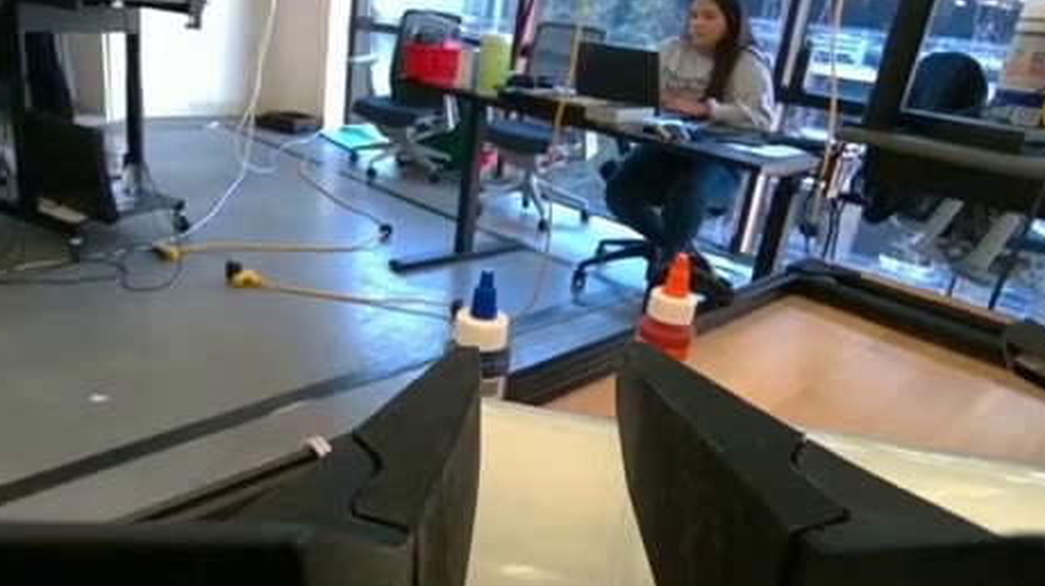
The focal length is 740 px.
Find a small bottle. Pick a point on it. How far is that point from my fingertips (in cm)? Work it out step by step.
Where the fingertips would meet: at (536, 379), depth: about 11.0 cm
Small bottle: at (485, 321), depth: about 38.2 cm
Forward = object depth - fingertip depth = 38.2 - 11.0 = 27.2 cm
Right of the fingertips: about -0.1 cm
Down from the fingertips: about 1.7 cm
Distance = sqrt(forward^2 + right^2 + down^2) = sqrt(27.2^2 + (-0.1)^2 + 1.7^2) = 27.3 cm
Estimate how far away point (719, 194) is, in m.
2.602
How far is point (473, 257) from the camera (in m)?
3.450
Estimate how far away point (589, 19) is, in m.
4.008
